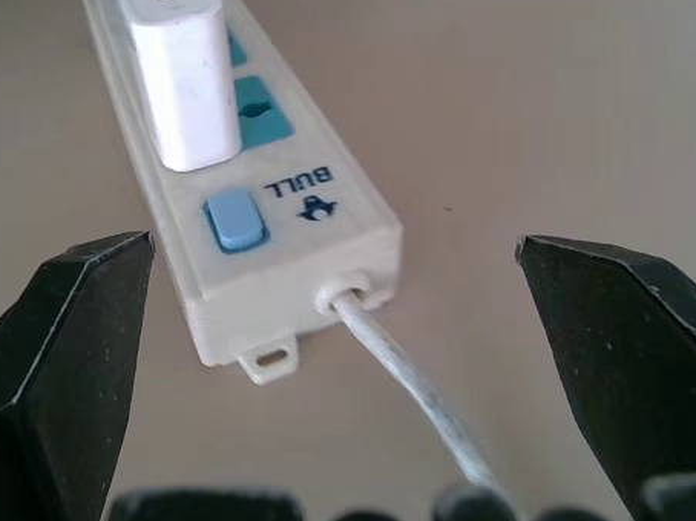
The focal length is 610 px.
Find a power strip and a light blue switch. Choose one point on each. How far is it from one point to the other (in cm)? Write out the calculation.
Power strip: at (281, 229), depth ~ 16.6 cm
Light blue switch: at (232, 210), depth ~ 16.6 cm
Gap in the image plane ~ 1.4 cm
Depth gap = 16.6 - 16.6 = 0.0 cm
Straight-line distance = sqrt(gap in the image plane**2 + depth gap**2) = sqrt(1.4**2 + 0.0**2) = 1.4 cm
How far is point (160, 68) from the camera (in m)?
0.154
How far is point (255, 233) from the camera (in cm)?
16.2
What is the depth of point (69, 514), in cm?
6.5
